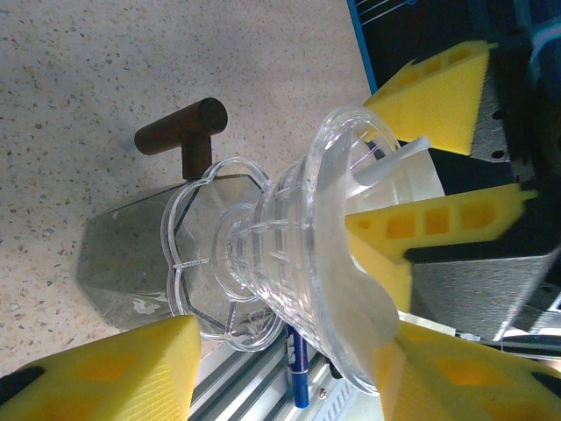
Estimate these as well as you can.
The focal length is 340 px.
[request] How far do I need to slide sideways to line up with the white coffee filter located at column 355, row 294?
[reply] 1.8 cm right
